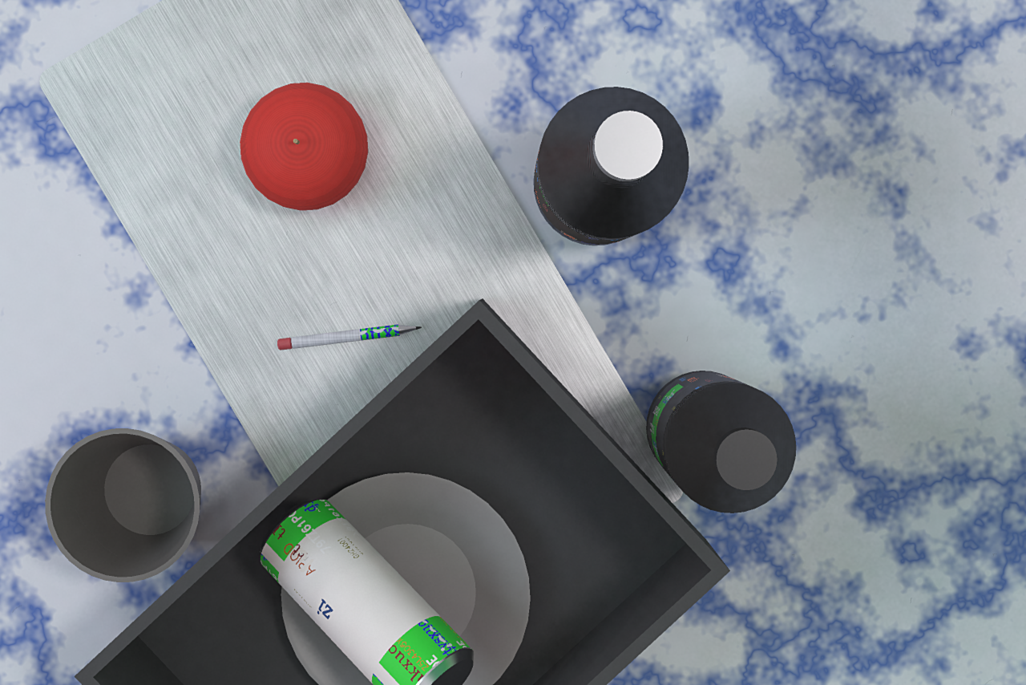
Between the pen at column 344, row 336 and the bottle at column 721, row 440, which is nearer the lens? Tell me briefly.
Answer: Going with the bottle.
Measure how far the pen at column 344, row 336 and the bottle at column 721, row 440 are from each other. [inches] Tell me briefly.
Answer: The distance is about 11.2 inches.
At what distance from the camera does the cup at column 123, row 504 appear in inches? Tell me briefly.
Answer: It's 43.3 inches away.
How far away does pixel column 404, row 514 sit from the point where this was shot in inches? Tell me briefly.
Answer: Looks like 43.0 inches.
how far away is the can at column 361, row 600 from the camera in this shot
[inches] Tell me briefly.
Answer: It's 39.7 inches away.
Pixel column 693, row 472 and pixel column 238, row 62: which one is nearer to the camera? Tell me briefly.
Answer: Pixel column 693, row 472, I think.
